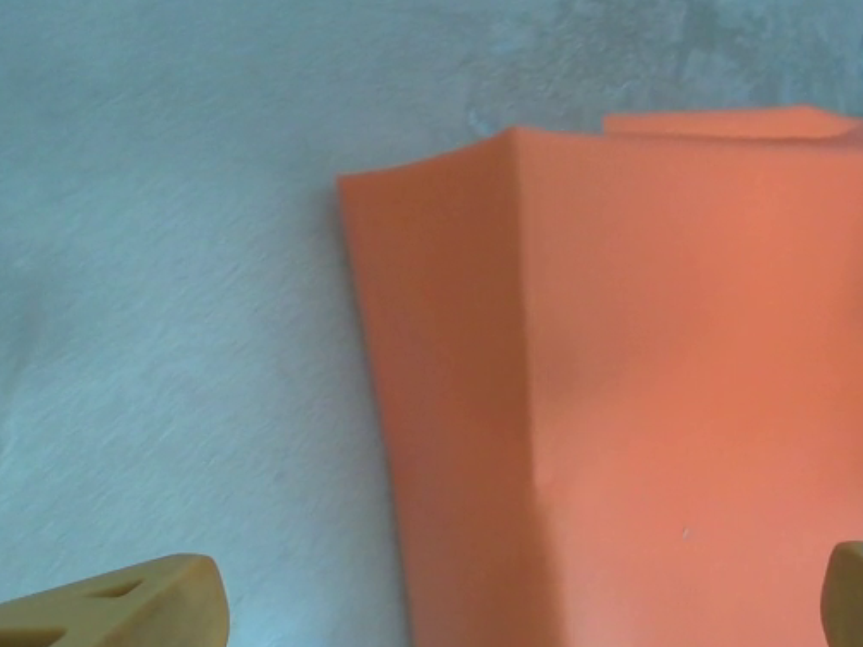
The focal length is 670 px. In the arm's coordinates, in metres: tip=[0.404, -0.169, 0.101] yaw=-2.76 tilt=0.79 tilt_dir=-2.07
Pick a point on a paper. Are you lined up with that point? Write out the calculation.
Paper: at (656, 440)
Going straight down, the gripper lands at: (303, 479)
Error right in the picture ≈ 0.042 m
Error up in the picture ≈ 0.014 m
Picture right, in the arm's axes = (cos(yaw), sin(yaw)) = (cos(-2.76), sin(-2.76)) = (-0.928, -0.372)
Picture up, in the arm's axes = (-sin(yaw), cos(yaw)) = (0.372, -0.928)
Move = error right · picture right + error up · picture up = 0.042 · (-0.928, -0.372) + 0.014 · (0.372, -0.928) = (-0.034, -0.029) m
Target = tip + move = (0.404, -0.169) + (-0.034, -0.029) = (0.370, -0.198) m
Length of the move = √((-0.034)² + (-0.029)²) = 0.045 m
Lined up (within 0.02 m)? 0.045 ≥ 0.02, so no
